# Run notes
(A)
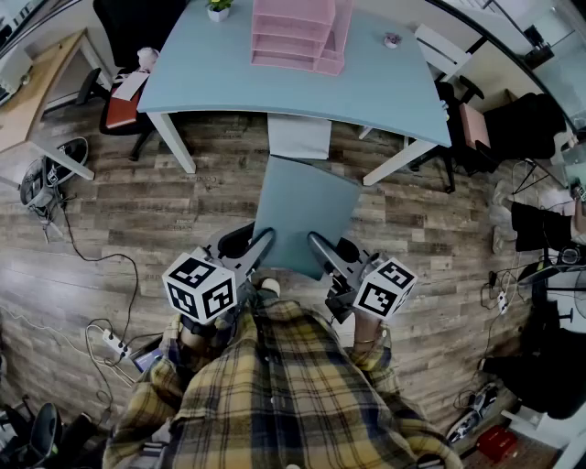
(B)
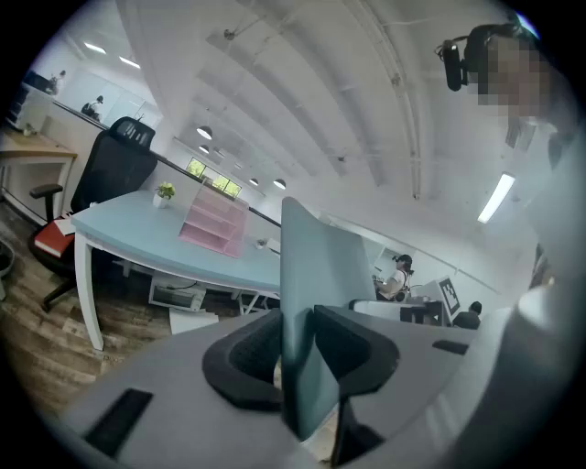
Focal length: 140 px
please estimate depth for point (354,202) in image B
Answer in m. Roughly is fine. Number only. 4.0
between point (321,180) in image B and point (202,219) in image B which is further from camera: point (321,180) in image B
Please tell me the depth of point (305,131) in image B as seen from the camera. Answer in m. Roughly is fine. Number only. 3.2
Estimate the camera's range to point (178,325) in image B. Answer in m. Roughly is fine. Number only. 0.7
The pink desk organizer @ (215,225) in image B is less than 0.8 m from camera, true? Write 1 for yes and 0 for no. 1
